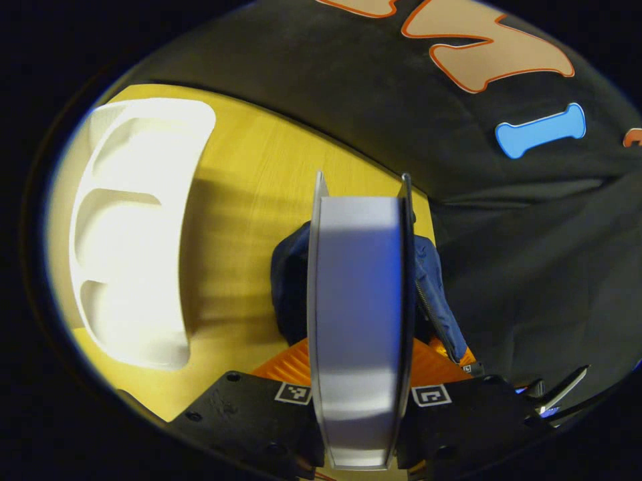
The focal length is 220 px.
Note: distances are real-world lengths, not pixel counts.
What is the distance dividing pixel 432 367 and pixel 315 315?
7.1 cm

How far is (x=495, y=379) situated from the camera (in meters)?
0.051

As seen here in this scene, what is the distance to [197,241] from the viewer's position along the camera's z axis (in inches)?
10.91

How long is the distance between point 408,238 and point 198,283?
0.291 m

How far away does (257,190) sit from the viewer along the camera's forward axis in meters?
0.347

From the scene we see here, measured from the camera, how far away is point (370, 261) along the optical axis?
0.259ft

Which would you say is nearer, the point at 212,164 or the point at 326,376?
the point at 326,376

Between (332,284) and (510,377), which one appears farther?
(510,377)

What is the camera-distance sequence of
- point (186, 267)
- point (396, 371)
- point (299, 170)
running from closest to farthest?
1. point (396, 371)
2. point (186, 267)
3. point (299, 170)

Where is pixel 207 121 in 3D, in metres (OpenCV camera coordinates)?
(-0.109, -0.118, 0.143)

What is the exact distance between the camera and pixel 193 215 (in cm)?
27.9

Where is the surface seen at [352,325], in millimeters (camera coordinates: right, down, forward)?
(11, 36, 74)

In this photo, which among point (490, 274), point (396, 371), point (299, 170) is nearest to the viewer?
point (396, 371)

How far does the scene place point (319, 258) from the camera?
0.083 metres

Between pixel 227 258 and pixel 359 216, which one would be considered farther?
pixel 227 258

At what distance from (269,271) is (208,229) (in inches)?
4.74

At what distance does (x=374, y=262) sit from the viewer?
0.079m

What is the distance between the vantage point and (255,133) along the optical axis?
0.361 m

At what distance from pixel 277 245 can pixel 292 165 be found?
187 millimetres

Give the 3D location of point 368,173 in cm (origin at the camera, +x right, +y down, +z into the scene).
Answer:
(11.5, -19.7, 51.4)

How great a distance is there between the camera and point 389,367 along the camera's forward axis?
0.223 feet

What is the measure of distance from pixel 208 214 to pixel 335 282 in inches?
11.23
